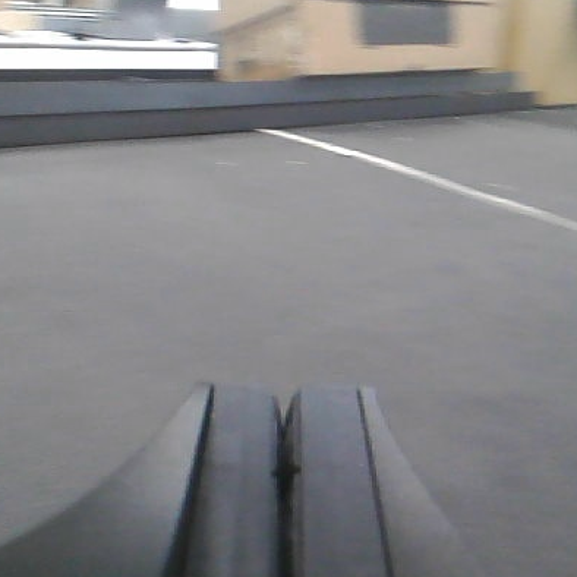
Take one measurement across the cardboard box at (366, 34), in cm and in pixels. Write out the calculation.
Physical span ≈ 55.1 cm
Opposite edges: (221, 42), (496, 28)
Span in the image = √((496 − 221)² + (42 − 28)²) = 275 px
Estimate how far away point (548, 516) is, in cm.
35.1
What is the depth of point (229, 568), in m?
0.086
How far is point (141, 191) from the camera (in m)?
0.845
